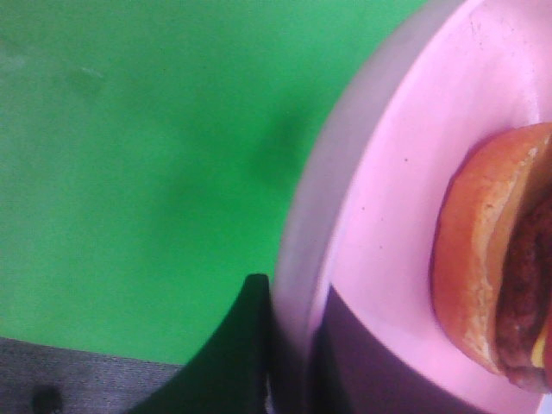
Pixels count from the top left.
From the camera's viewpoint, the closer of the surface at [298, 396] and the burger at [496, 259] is the surface at [298, 396].
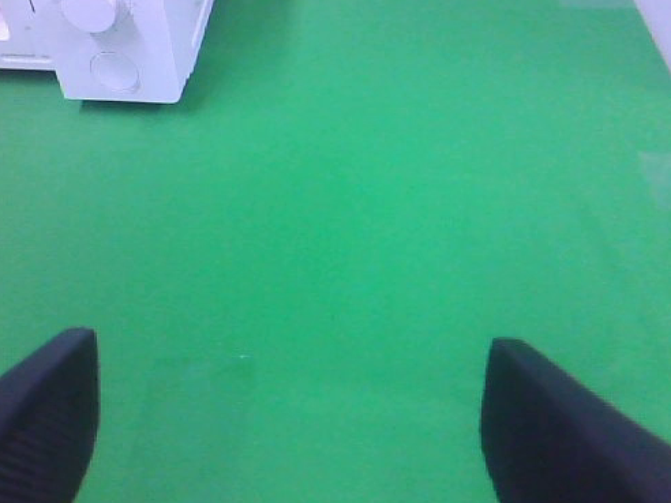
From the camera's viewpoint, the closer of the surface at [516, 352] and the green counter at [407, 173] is the surface at [516, 352].
